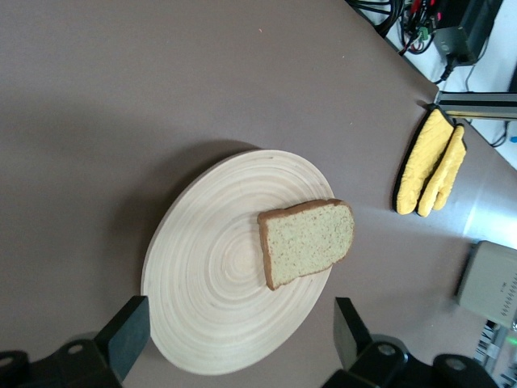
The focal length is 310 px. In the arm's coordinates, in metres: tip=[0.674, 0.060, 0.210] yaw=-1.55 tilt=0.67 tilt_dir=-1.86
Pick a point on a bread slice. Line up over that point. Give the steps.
Bread slice: pixel (305, 238)
Spot straight below the gripper: (128, 214)
Error right in the image ≈ 0.221 m
Error up in the image ≈ -0.075 m
Image right, in the arm's axes = (cos(yaw), sin(yaw)) = (cos(-1.55), sin(-1.55)) = (0.021, -1.000)
Image up, in the arm's axes = (-sin(yaw), cos(yaw)) = (1.000, 0.021)
Move = error right × image right + error up × image up = 0.221 × (0.021, -1.000) + (-0.075) × (1.000, 0.021) = (-0.070, -0.223) m
Target = tip + move = (0.674, 0.060) + (-0.070, -0.223) = (0.604, -0.163) m
Length of the move = √((-0.070)² + (-0.223)²) = 0.234 m
Lined up to begin with (within 0.02 m)? 0.234 ≥ 0.02, so no
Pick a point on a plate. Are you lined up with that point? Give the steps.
Plate: pixel (218, 319)
Spot straight below the gripper: (128, 214)
Error right in the image ≈ 0.092 m
Error up in the image ≈ -0.168 m
Image right, in the arm's axes = (cos(yaw), sin(yaw)) = (cos(-1.55), sin(-1.55)) = (0.021, -1.000)
Image up, in the arm's axes = (-sin(yaw), cos(yaw)) = (1.000, 0.021)
Move = error right × image right + error up × image up = 0.092 × (0.021, -1.000) + (-0.168) × (1.000, 0.021) = (-0.166, -0.096) m
Target = tip + move = (0.674, 0.060) + (-0.166, -0.096) = (0.508, -0.036) m
Length of the move = √((-0.166)² + (-0.096)²) = 0.192 m
Lined up (within 0.02 m)? 0.192 ≥ 0.02, so no
